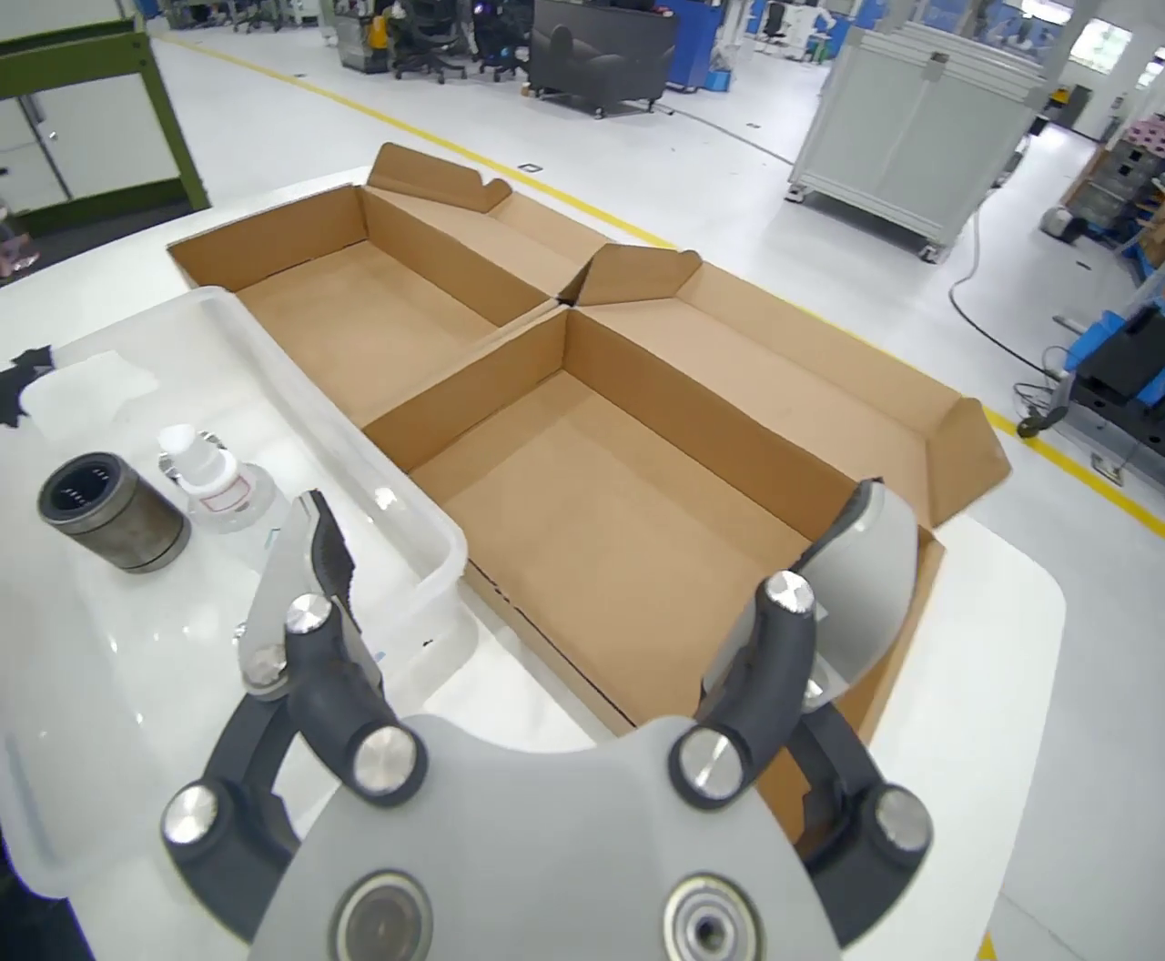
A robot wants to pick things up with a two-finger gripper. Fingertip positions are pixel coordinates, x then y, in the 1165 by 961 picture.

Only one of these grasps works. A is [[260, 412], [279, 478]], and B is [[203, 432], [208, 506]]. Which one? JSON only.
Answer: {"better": "B", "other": "misses"}

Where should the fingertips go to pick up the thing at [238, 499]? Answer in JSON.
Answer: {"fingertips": [[181, 515], [231, 423]]}

